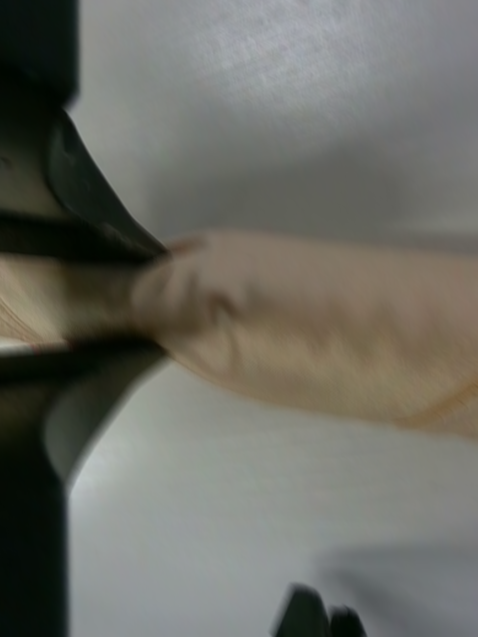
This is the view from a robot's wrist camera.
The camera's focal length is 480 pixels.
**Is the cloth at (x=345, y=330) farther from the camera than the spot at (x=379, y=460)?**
No.

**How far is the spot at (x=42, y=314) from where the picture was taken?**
About 133 mm.

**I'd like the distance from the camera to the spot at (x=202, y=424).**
About 163 mm.

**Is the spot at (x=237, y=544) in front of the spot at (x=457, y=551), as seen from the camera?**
No.

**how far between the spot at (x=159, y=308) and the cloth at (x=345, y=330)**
About 47 mm.

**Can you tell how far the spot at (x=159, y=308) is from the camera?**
About 124 mm.

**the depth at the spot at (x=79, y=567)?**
About 216 mm.

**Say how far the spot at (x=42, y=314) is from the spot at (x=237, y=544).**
About 106 mm.

